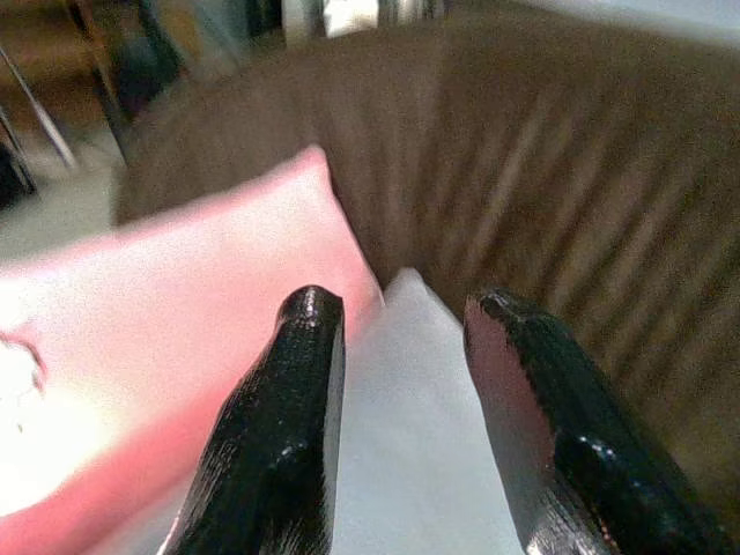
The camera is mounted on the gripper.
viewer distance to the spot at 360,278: 43.8 centimeters
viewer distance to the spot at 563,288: 42.6 centimeters
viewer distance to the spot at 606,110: 40.7 centimeters
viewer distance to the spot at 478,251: 46.4 centimeters
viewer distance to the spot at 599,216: 40.6 centimeters
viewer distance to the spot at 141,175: 45.7 centimeters
